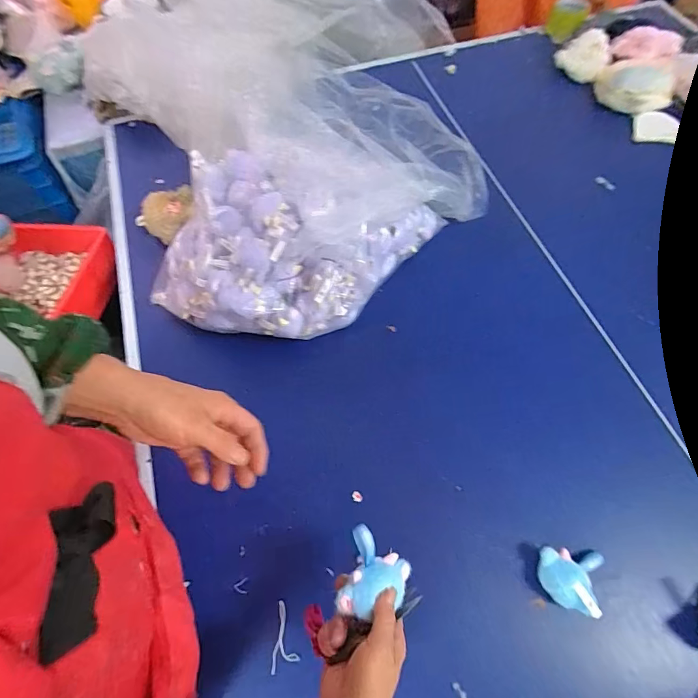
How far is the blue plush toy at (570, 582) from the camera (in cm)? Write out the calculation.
Edges: (593, 551), (593, 618)
True size ≈ 8.3 cm
Size in the image = 618 − 551 = 67 px
Focal length ≈ 400 px
Depth = focal length × true size ÷ size in the image = 400 × 8.3 ÷ 67 = 49.6 cm
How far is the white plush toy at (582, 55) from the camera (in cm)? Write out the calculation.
Edges: (606, 33), (565, 75)
True size ≈ 12.6 cm
Size in the image = √((606 − 565)² + (75 − 33)²) = 59 px
Depth = focal length × true size ÷ size in the image = 400 × 12.6 ÷ 59 = 85.4 cm
